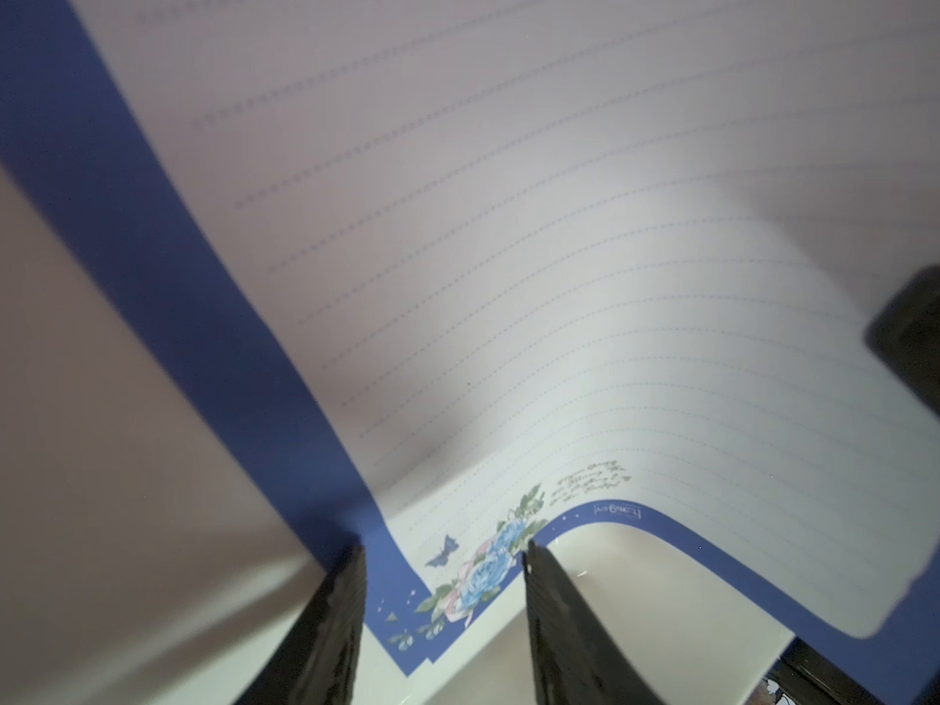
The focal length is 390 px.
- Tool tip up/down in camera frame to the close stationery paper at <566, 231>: Up
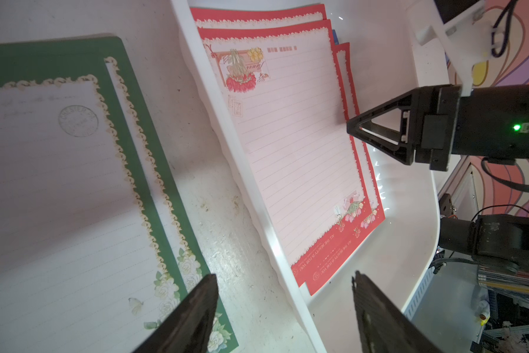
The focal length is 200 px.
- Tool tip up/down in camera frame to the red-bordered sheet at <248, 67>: Up
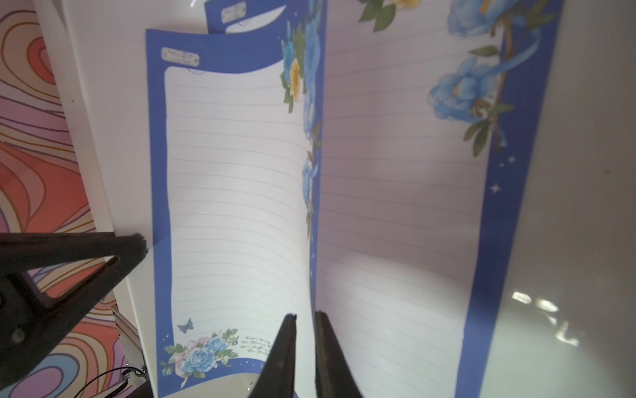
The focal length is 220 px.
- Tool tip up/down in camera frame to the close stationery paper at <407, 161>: Up
